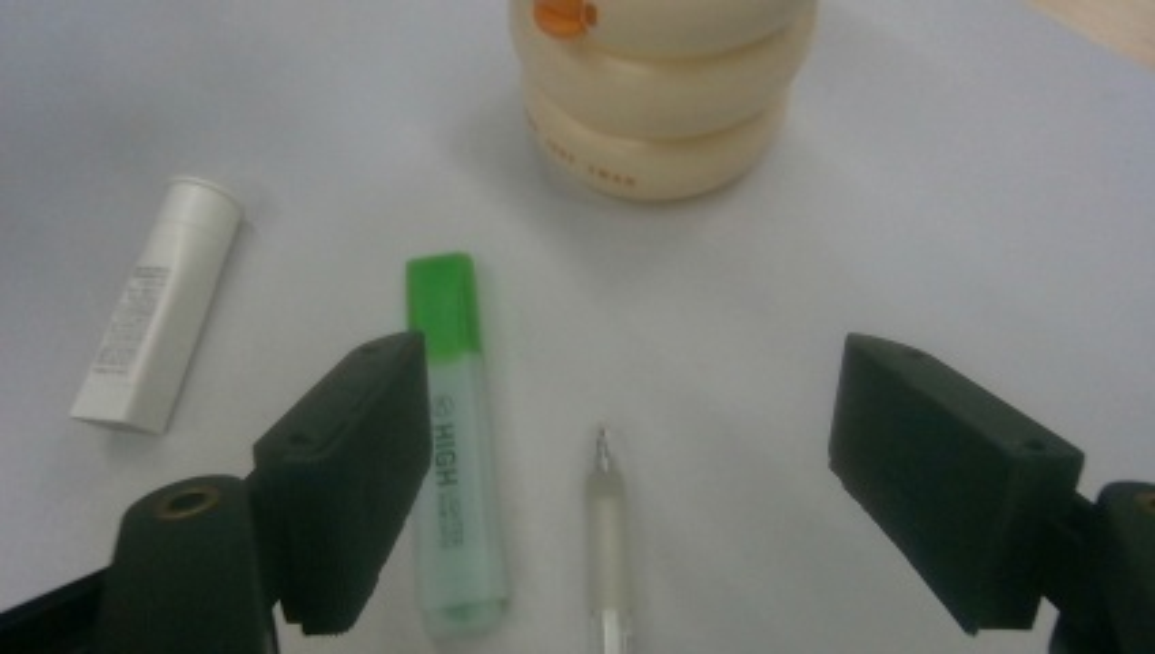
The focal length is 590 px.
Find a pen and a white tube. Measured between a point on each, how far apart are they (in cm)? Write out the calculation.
Pen: at (611, 603), depth ≈ 16.6 cm
White tube: at (126, 401), depth ≈ 18.0 cm
Gap across the image ≈ 15.8 cm
Depth gap = 18.0 − 16.6 = 1.4 cm
Distance = √(gap across the image² + depth gap²) = √(15.8² + 1.4²) = 15.9 cm
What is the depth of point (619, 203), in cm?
22.8
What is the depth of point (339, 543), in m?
0.067
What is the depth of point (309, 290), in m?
0.216
